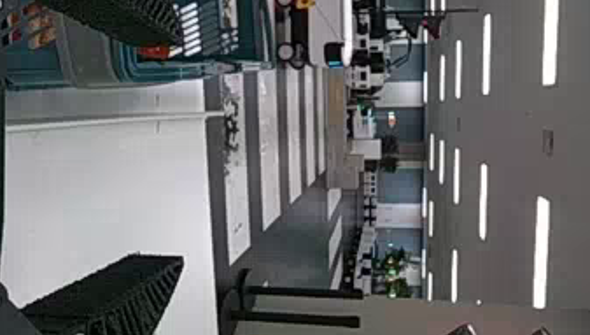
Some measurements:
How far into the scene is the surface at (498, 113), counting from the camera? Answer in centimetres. Approx. 529.4 centimetres.
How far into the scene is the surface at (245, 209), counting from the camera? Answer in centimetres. Approx. 295.5 centimetres.
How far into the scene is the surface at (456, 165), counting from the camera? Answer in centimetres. Approx. 822.8 centimetres.
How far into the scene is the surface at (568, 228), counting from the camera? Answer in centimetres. Approx. 326.5 centimetres.
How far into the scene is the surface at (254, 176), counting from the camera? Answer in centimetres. Approx. 314.3 centimetres.
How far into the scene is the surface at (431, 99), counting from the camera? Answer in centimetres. Approx. 1151.8 centimetres.
